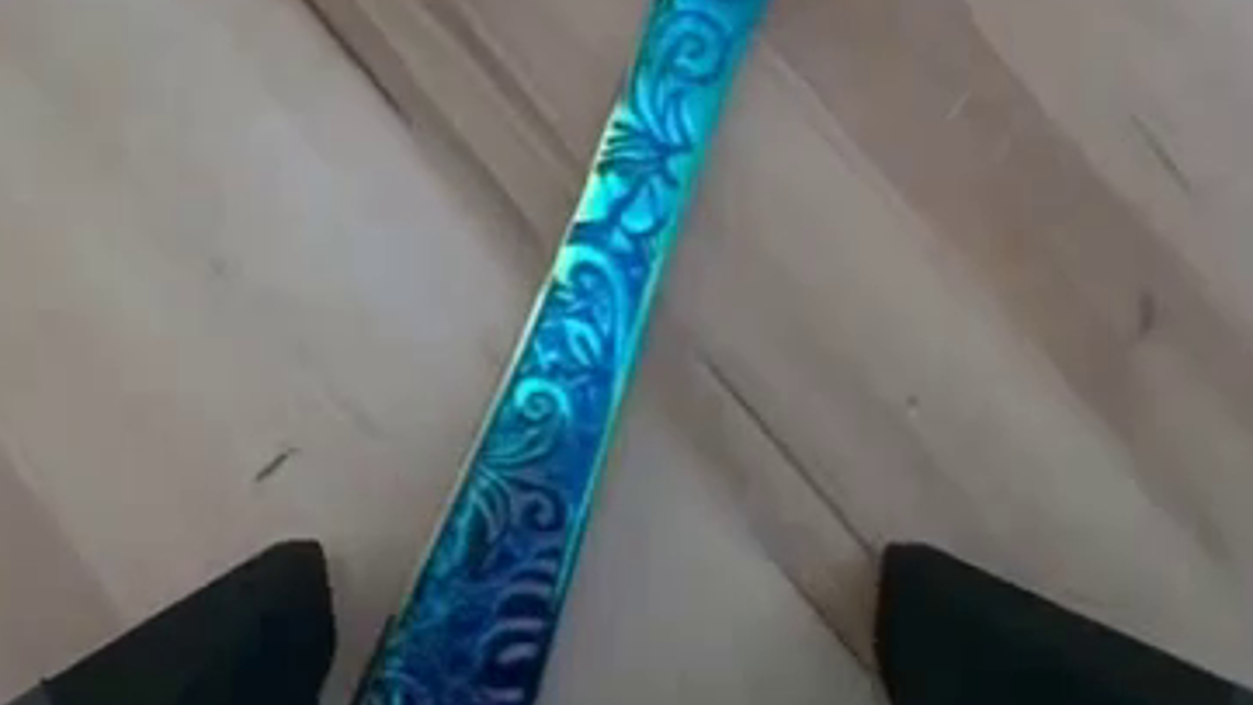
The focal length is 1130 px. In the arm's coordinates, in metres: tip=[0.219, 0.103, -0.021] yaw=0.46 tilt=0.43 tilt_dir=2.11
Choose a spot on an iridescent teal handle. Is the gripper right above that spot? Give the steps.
Iridescent teal handle: pixel (511, 508)
Going straight down, the gripper lands at: (616, 591)
Offset right in the picture ~ -0.010 m
Offset up in the picture ~ 0.008 m
Picture right, in the arm's axes = (cos(yaw), sin(yaw)) = (cos(0.46), sin(0.46)) = (0.896, 0.444)
Picture up, in the arm's axes = (-sin(yaw), cos(yaw)) = (-0.444, 0.896)
Move = offset right * picture right + offset up * picture up = -0.010 * (0.896, 0.444) + 0.008 * (-0.444, 0.896) = (-0.013, 0.003) m
New position = tip + move = (0.219, 0.103) + (-0.013, 0.003) = (0.206, 0.106) m
Length of the move = sqrt((-0.013)**2 + 0.003**2) = 0.013 m
Lined up (within 0.02 m)? 0.013 < 0.02, so yes
